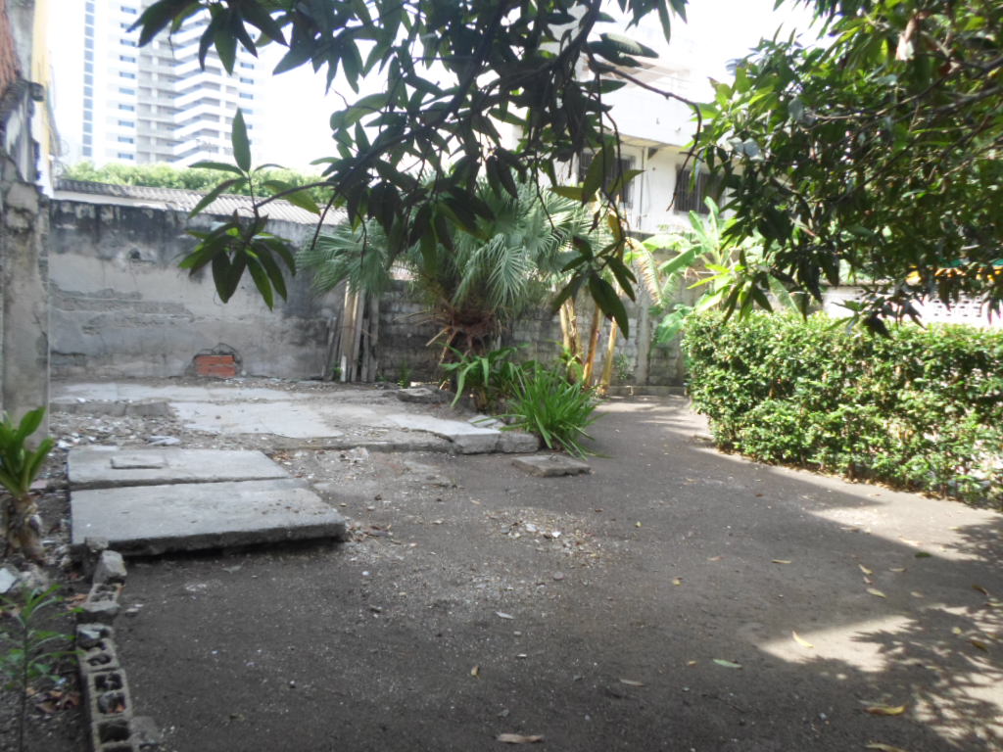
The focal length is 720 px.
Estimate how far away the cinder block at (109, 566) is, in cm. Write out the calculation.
Opposite edges: (93, 573), (127, 573)
True size ≈ 20.4 cm
Size in the image = 127 - 93 = 34 px
Depth = focal length · true size / size in the image = 720 · 20.4 / 34 = 432.0 cm
